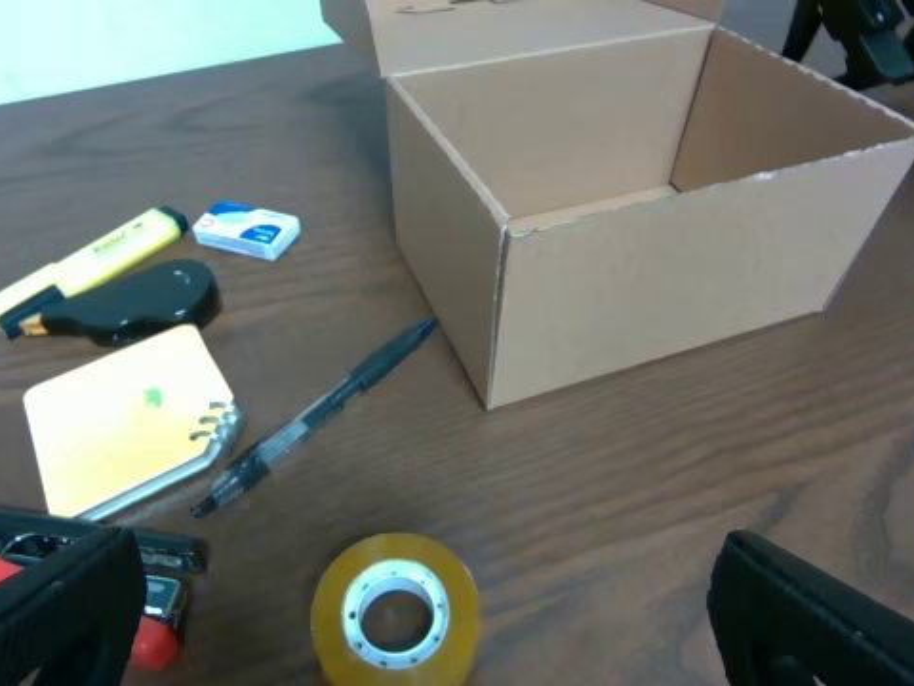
gap between jaw tips and the pen located at x=261, y=456? Use inches. Leave out the unit.

7.0

Which is nearer to the fingers' tips: the yellow highlighter located at x=67, y=277 or the tape roll located at x=398, y=563?

tape roll

